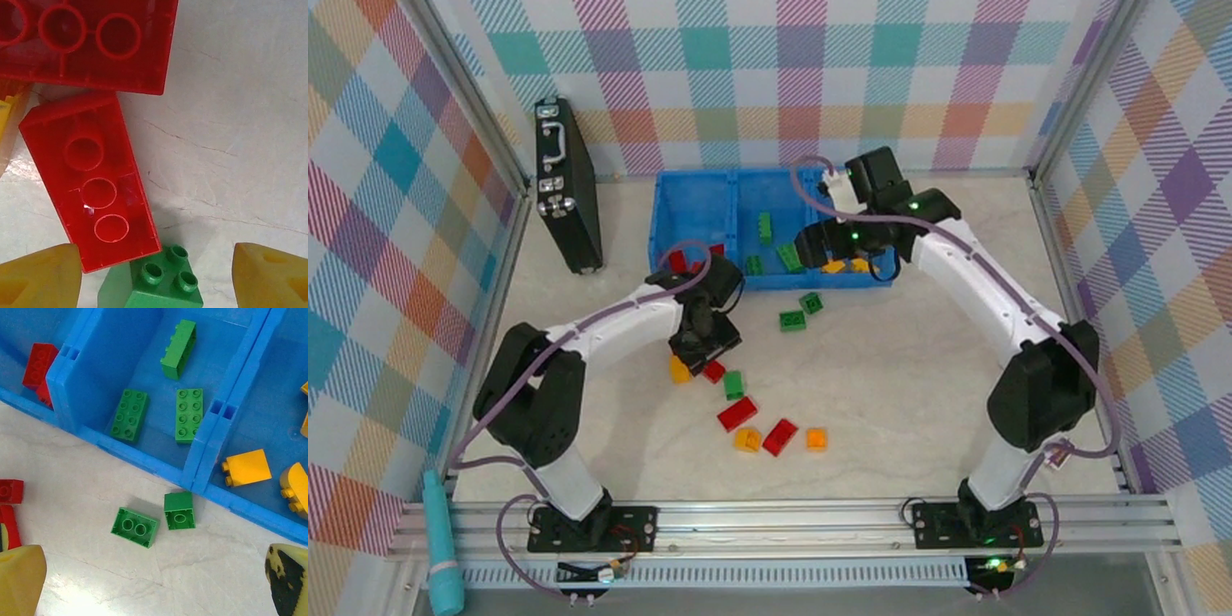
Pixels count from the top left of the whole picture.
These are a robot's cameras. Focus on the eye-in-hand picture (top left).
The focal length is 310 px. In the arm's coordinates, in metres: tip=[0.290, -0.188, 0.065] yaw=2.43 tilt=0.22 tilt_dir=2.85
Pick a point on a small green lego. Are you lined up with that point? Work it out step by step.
Small green lego: pixel (152, 296)
Where the gripper would land: (140, 209)
Gap right in the image ≈ 0.002 m
Gap up in the image ≈ -0.031 m
Image right, in the arm's axes = (cos(yaw), sin(yaw)) = (cos(2.43), sin(2.43)) = (-0.757, 0.653)
Image up, in the arm's axes = (-sin(yaw), cos(yaw)) = (-0.653, -0.757)
Move = gap right × image right + gap up × image up = 0.002 × (-0.757, 0.653) + (-0.031) × (-0.653, -0.757) = (0.019, 0.025) m
New position = tip + move = (0.290, -0.188) + (0.019, 0.025) = (0.309, -0.163) m
Length of the move = √(0.019² + 0.025²) = 0.031 m
Lined up (within 0.02 m)? 0.031 ≥ 0.02, so no
